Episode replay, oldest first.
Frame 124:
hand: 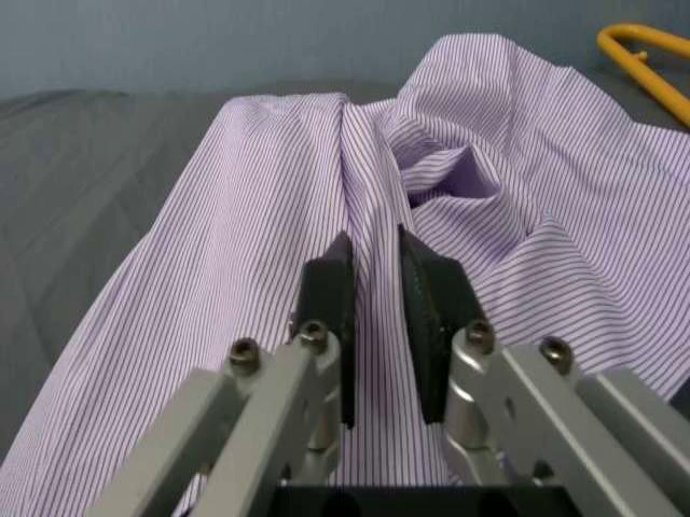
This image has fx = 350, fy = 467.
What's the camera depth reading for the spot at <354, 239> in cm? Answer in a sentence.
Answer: In camera coordinates, the spot at <354, 239> has a depth of 15 centimeters.
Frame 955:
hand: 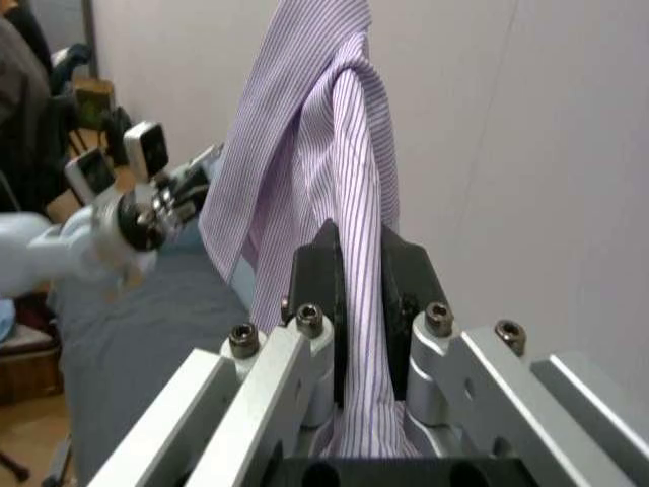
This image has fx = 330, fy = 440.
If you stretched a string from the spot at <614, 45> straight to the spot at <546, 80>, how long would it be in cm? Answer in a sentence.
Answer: The segment joining the spot at <614, 45> and the spot at <546, 80> has a length of 9 centimeters.
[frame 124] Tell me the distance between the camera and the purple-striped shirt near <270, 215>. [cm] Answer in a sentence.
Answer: From the look of it, the purple-striped shirt near <270, 215> is 16 centimeters from the camera.
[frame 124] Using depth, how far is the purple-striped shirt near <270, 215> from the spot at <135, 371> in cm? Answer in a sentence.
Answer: A string stretched from the purple-striped shirt near <270, 215> to the spot at <135, 371> would measure 9 centimeters.
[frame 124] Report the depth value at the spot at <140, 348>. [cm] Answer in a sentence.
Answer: Along the camera's viewing axis, the spot at <140, 348> is 17 centimeters out.
